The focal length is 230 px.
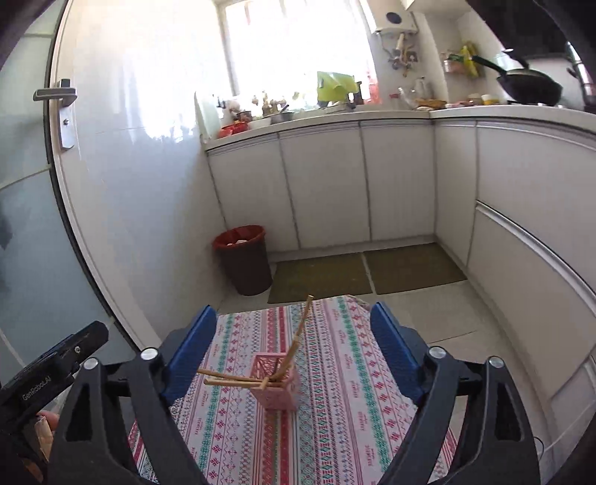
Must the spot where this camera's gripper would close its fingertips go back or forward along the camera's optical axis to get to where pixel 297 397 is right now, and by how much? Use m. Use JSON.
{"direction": "forward", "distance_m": 0.219}

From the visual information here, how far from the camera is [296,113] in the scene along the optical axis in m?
1.405

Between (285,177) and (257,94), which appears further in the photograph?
(257,94)

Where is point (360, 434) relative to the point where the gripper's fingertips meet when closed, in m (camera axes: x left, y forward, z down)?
(-0.111, 0.148, 0.280)

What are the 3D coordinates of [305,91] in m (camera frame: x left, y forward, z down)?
(-0.087, 1.419, -1.139)

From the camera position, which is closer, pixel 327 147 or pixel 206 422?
pixel 206 422

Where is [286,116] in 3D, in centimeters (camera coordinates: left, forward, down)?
(4.6, 131.1, -83.1)

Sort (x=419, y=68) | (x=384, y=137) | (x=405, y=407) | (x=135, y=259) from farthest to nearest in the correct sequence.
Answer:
(x=419, y=68) → (x=384, y=137) → (x=135, y=259) → (x=405, y=407)

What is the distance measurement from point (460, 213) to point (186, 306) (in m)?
1.263

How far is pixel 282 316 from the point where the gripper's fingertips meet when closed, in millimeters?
473

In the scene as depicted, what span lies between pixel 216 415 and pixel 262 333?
0.794 feet

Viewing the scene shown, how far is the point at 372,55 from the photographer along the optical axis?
1.157 metres

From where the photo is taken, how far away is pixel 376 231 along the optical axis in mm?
1221

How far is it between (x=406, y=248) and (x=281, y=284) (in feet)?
2.478

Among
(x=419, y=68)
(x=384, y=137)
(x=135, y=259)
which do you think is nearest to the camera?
(x=135, y=259)

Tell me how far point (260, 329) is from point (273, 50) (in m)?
1.885

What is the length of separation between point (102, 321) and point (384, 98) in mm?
1883

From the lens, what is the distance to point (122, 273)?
1.778 feet

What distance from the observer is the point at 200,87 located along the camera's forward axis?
1.006m

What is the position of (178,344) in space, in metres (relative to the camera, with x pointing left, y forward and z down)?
(0.049, 0.082, 0.041)

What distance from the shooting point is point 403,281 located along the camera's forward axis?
1011mm

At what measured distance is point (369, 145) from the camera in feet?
3.305

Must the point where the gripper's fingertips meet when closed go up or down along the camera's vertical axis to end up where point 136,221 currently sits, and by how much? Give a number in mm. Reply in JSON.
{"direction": "up", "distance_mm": 117}

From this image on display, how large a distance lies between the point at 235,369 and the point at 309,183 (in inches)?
36.47

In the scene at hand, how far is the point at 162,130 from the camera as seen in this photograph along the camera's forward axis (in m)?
0.743

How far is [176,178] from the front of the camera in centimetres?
84.6

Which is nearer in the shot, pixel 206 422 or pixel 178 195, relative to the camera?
pixel 206 422
